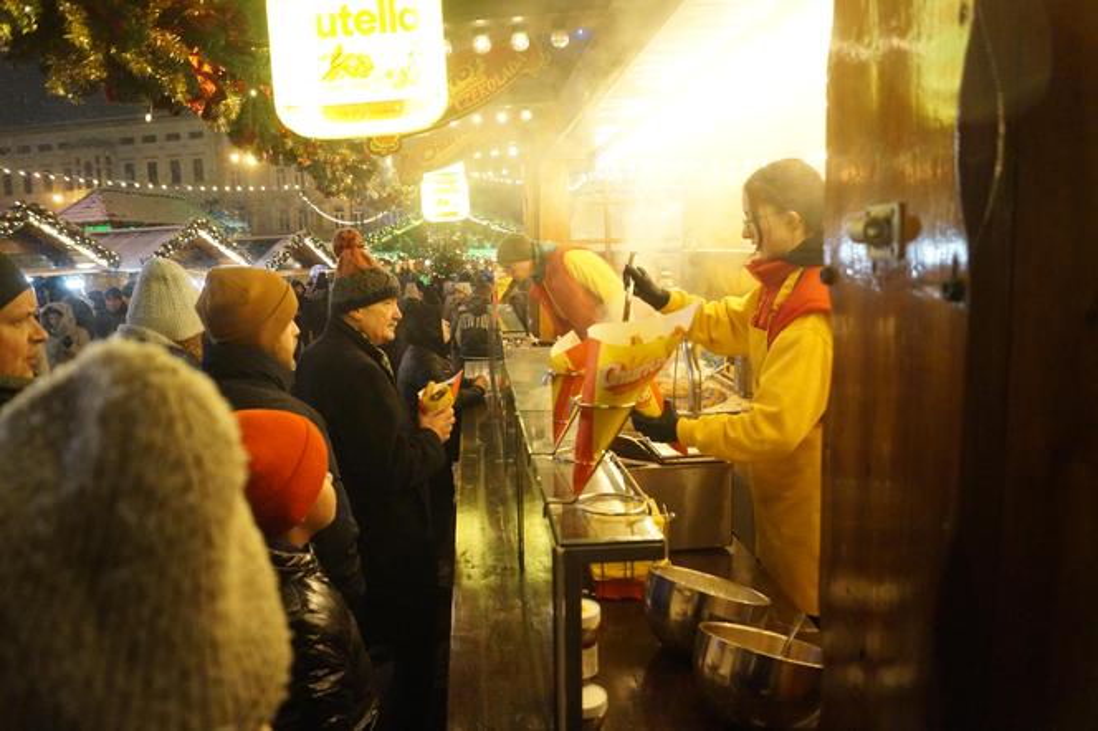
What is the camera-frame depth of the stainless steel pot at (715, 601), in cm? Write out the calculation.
Edge pixels: (645, 589), (764, 620)
Actual span parallel to the image plane ≈ 34.8 cm
Span in the image = √((764 − 645)² + (620 − 589)²) = 123 px
Focal length ≈ 730 px
Depth = focal length × actual span ÷ span in the image = 730 × 34.8 ÷ 123 = 206.5 cm
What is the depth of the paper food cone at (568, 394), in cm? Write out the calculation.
Edge pixels: (564, 336), (559, 440)
Actual span parallel to the image plane ≈ 33.2 cm
Span in the image = √((564 − 559)² + (440 − 336)²) = 104 px
Depth = focal length × actual span ÷ span in the image = 730 × 33.2 ÷ 104 = 233.0 cm
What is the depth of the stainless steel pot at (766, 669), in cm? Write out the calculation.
Edge pixels: (694, 669), (823, 669)
Actual span parallel to the image plane ≈ 30.2 cm
Span in the image = 823 − 694 = 129 px
Depth = focal length × actual span ÷ span in the image = 730 × 30.2 ÷ 129 = 170.9 cm
